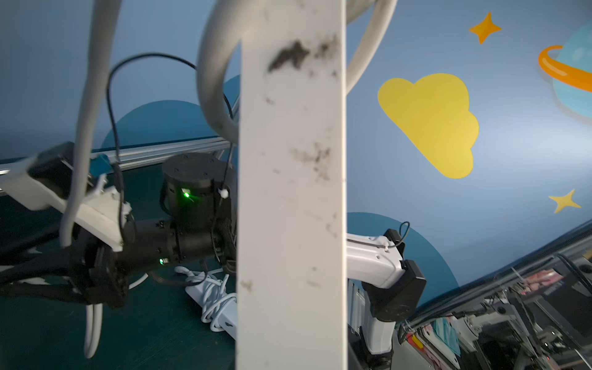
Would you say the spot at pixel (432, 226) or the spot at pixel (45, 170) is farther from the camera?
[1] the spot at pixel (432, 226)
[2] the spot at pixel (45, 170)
[1] the spot at pixel (432, 226)
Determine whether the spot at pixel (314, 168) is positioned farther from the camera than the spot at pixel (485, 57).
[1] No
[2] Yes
[1] No
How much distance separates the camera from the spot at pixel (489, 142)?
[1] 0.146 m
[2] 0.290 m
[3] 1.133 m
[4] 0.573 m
[4] 0.573 m
